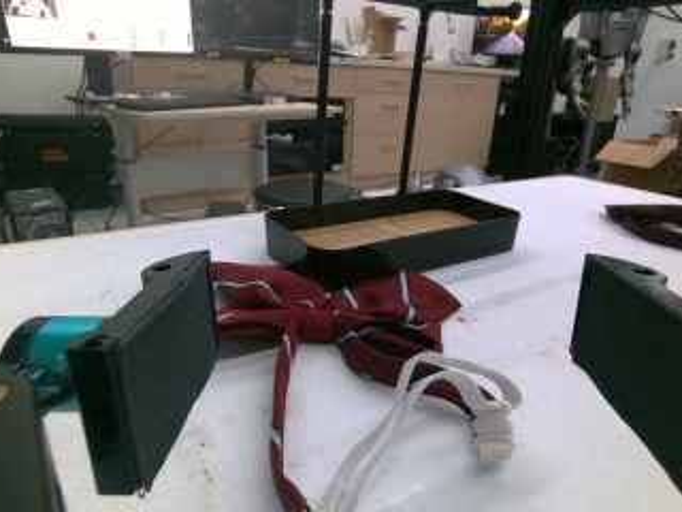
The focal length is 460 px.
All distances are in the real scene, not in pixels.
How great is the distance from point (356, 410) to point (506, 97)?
385.5cm

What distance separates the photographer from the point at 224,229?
16.28 inches

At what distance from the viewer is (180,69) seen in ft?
7.830

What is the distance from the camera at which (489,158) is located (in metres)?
3.736

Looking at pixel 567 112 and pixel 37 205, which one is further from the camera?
pixel 567 112

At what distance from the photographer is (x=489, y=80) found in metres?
3.482

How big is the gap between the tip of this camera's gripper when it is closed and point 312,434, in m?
0.100

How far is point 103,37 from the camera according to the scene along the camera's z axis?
1487mm

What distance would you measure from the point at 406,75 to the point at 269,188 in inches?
80.30

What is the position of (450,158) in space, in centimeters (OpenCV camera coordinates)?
(84.9, -74.9, 356.0)

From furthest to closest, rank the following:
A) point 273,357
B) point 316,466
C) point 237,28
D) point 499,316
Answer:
point 237,28
point 499,316
point 273,357
point 316,466

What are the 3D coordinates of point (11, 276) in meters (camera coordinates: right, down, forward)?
(-0.219, 0.014, 0.310)

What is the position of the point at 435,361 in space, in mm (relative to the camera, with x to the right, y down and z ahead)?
(43, 47, 207)

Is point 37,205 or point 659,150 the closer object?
point 37,205

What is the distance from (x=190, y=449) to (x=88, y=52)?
1.662 m

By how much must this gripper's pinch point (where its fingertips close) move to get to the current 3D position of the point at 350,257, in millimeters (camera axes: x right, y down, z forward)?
(-6, -7, 183)

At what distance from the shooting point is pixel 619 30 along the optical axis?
125.06 inches

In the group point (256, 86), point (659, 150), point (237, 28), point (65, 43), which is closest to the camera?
point (65, 43)

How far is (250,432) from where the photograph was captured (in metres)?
0.186

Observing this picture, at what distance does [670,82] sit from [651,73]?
0.197 m

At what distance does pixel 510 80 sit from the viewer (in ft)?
11.671

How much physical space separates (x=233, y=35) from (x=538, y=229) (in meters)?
1.724

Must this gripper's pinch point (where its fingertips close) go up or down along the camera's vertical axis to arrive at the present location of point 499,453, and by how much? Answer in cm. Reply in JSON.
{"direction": "down", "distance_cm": 6.8}

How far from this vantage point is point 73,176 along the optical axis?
2519 millimetres

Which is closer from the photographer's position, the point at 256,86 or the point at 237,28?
the point at 237,28

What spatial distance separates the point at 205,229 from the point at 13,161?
2.558 m

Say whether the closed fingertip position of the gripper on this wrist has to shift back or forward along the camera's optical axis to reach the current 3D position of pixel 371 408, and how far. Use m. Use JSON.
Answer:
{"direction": "forward", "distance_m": 0.088}
